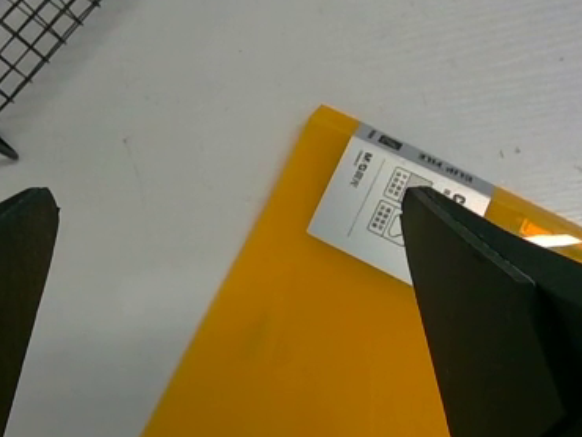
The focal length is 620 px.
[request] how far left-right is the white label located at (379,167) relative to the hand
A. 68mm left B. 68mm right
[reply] B
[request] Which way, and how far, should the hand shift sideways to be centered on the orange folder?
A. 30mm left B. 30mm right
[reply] B
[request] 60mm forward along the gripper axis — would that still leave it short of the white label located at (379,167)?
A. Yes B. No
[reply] A
